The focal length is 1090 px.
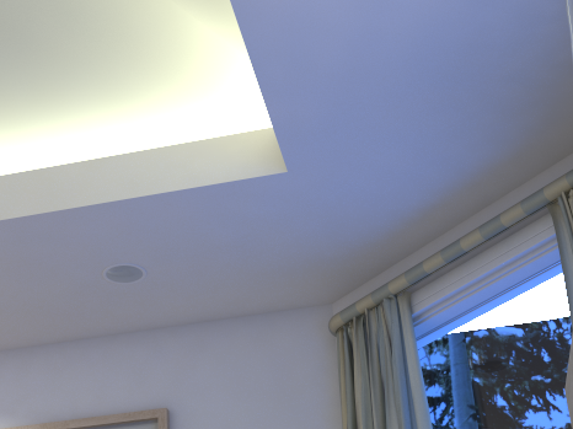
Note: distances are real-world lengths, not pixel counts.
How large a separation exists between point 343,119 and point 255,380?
1.14 metres

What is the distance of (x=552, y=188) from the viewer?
287 centimetres

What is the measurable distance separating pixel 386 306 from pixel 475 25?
107 cm

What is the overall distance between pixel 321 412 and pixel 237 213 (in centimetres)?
77

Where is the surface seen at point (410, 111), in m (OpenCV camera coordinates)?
(0.30, -0.25, 2.75)

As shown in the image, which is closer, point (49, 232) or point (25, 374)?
point (49, 232)

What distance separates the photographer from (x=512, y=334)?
10.0 ft

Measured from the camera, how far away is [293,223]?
317 cm

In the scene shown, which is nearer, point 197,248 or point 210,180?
point 210,180

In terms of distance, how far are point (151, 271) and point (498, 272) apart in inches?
41.0

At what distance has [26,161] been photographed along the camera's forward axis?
3221 millimetres

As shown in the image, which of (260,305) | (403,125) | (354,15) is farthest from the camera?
(260,305)

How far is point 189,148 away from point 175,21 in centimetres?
34

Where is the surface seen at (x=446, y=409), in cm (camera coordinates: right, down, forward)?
(47, 57, 319)

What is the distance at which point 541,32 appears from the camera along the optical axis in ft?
8.30

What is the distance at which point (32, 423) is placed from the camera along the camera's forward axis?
362 centimetres

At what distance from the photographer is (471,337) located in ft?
10.5

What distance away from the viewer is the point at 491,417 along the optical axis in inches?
120

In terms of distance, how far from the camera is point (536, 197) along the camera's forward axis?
291 centimetres

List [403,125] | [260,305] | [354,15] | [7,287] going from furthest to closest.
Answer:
[260,305]
[7,287]
[403,125]
[354,15]

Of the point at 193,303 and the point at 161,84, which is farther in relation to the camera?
the point at 193,303

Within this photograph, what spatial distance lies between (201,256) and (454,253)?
29.7 inches

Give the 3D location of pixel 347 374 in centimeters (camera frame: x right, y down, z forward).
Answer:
(19, 50, 337)
